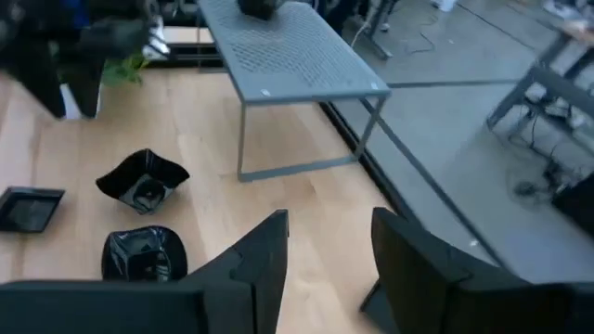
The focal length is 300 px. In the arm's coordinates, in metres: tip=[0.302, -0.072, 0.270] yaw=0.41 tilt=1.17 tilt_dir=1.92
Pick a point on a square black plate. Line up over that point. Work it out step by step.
Square black plate: at (28, 203)
Spot straight below the gripper: below the picture
Gap right in the picture ≈ -0.306 m
Gap up in the picture ≈ 0.164 m
Picture right, in the arm's axes = (cos(yaw), sin(yaw)) = (cos(0.41), sin(0.41)) = (0.917, 0.399)
Picture up, in the arm's axes = (-sin(yaw), cos(yaw)) = (-0.399, 0.917)
Move = gap right × picture right + gap up × picture up = -0.306 × (0.917, 0.399) + 0.164 × (-0.399, 0.917) = (-0.346, 0.028) m
Goal = tip + move = (0.302, -0.072) + (-0.346, 0.028) = (-0.044, -0.044) m
Length of the move = √((-0.346)² + 0.028²) = 0.347 m
Lined up to begin with (within 0.02 m)? 0.347 ≥ 0.02, so no
